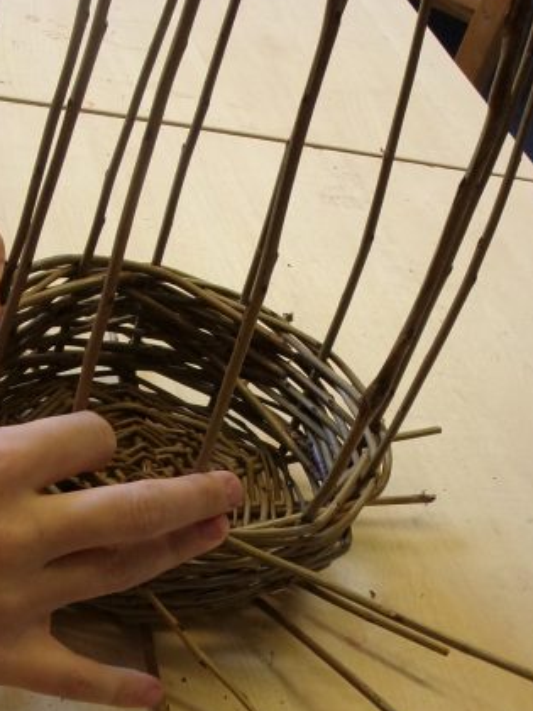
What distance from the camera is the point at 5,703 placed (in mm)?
555

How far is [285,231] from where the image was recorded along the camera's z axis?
0.95 m

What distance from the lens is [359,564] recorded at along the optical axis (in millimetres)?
697

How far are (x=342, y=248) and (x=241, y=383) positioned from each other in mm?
244

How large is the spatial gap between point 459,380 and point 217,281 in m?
0.18

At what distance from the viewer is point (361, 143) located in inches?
43.0

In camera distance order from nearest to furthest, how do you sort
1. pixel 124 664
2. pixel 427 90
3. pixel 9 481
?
pixel 9 481, pixel 124 664, pixel 427 90

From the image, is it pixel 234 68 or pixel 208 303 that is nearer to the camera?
pixel 208 303

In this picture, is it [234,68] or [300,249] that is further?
[234,68]

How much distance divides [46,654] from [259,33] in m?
0.81

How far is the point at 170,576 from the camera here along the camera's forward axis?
58 centimetres

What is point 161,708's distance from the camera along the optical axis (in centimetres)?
57

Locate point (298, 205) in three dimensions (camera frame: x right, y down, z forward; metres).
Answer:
(0.02, -0.12, 0.99)

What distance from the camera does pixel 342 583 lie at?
679 mm

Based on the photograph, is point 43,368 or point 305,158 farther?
point 305,158

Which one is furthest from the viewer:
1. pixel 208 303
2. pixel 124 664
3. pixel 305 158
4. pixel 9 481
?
pixel 305 158

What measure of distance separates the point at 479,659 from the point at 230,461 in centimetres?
18

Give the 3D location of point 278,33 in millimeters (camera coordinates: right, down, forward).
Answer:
(10, -301, 1212)

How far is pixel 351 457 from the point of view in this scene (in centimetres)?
67

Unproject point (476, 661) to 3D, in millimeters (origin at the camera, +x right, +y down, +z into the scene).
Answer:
(117, 169, 660)

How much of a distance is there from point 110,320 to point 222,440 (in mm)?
97

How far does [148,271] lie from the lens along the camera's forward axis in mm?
691

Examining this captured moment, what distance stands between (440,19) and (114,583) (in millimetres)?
2618
